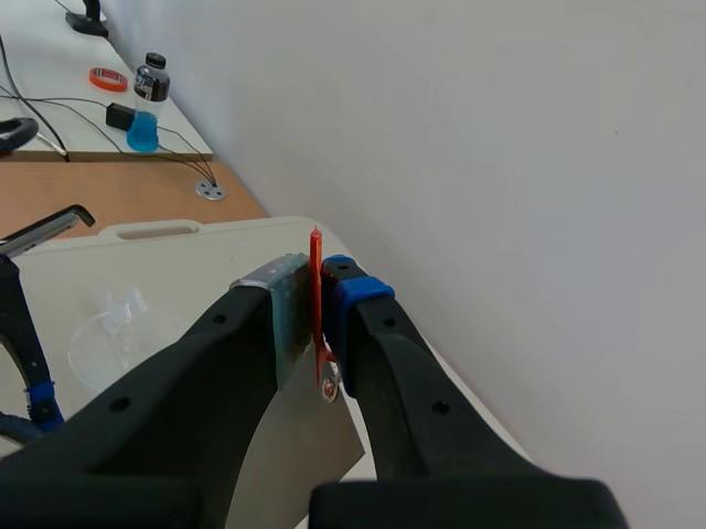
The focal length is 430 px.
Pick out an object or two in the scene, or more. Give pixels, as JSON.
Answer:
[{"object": "orange handle", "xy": [317, 289]}]

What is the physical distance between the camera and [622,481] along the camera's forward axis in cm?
61.1

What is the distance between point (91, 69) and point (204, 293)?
3.330 feet

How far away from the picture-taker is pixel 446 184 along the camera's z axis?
71.7 cm

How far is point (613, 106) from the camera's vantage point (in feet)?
1.765

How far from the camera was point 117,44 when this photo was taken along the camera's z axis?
1471 mm

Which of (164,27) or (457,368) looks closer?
(457,368)

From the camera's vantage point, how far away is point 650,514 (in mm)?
594

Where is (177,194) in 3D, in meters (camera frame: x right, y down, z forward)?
(-0.413, -0.153, 0.975)

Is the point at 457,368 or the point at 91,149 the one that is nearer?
the point at 457,368

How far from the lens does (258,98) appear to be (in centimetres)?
100.9

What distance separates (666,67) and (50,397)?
655 millimetres

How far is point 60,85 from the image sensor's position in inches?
41.79

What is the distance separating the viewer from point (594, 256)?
1.916 ft

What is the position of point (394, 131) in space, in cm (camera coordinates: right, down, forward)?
(6.2, -23.2, 76.8)

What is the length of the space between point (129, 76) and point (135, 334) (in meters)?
1.162

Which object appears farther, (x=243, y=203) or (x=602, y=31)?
(x=243, y=203)

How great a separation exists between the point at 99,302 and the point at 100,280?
3.1 cm
